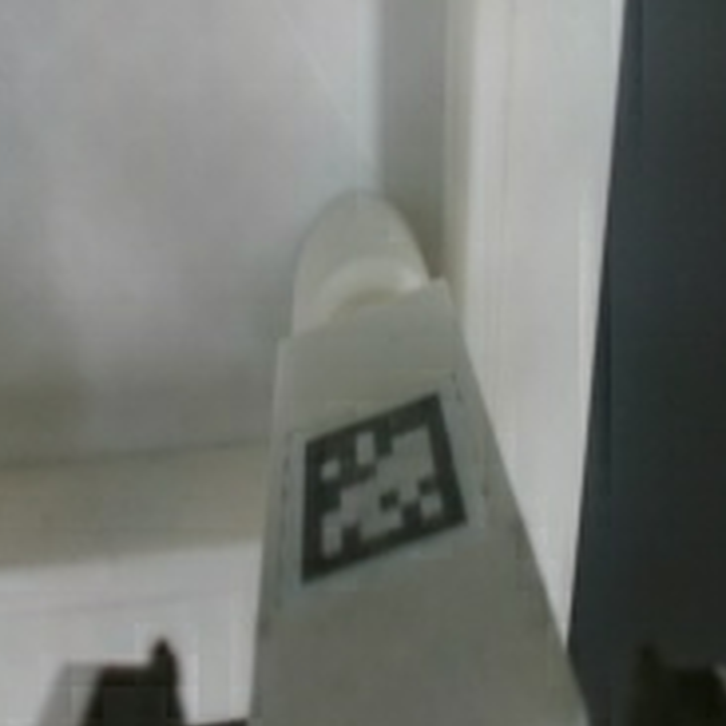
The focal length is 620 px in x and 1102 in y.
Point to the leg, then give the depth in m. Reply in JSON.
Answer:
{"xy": [382, 482], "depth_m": 0.082}

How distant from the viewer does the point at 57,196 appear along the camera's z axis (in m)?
0.138

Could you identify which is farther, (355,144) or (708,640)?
(708,640)

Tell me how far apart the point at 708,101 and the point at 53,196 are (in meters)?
0.151

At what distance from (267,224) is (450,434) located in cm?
7.2

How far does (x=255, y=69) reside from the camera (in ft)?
0.445

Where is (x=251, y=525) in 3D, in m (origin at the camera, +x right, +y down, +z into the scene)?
(-0.024, 0.020, 0.137)

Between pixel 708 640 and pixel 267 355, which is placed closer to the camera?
pixel 267 355

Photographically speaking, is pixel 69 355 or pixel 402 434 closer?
pixel 402 434

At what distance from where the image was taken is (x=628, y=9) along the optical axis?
142 mm

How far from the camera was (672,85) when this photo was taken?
14.7cm

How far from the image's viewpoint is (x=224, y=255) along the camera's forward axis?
14.5 centimetres

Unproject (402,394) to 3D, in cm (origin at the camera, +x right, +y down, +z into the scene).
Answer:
(0.6, 0.3, 9.3)

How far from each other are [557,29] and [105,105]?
0.093m

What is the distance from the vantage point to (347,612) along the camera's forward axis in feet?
0.230

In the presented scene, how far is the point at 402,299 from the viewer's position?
0.110m

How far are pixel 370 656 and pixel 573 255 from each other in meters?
0.077

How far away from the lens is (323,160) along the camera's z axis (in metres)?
0.142
